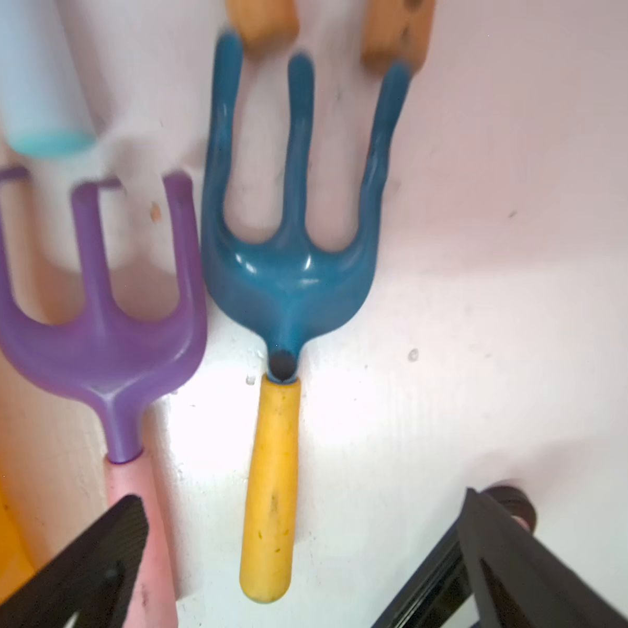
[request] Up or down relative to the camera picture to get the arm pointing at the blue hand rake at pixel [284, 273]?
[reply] up
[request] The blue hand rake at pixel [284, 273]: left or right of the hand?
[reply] left
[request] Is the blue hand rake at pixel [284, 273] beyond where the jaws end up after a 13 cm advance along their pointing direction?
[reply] no
